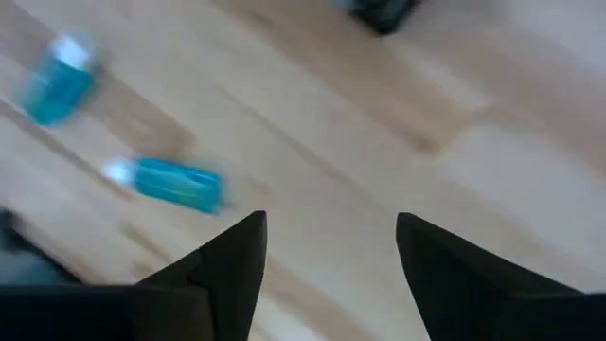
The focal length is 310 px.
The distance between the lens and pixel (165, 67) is 22 centimeters.
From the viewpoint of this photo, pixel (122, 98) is 24 centimeters away.
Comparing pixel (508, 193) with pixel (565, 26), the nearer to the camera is pixel (565, 26).
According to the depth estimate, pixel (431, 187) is 19 centimeters from the camera.
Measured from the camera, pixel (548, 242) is 19 centimeters away.
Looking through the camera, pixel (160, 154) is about 25 centimeters away.
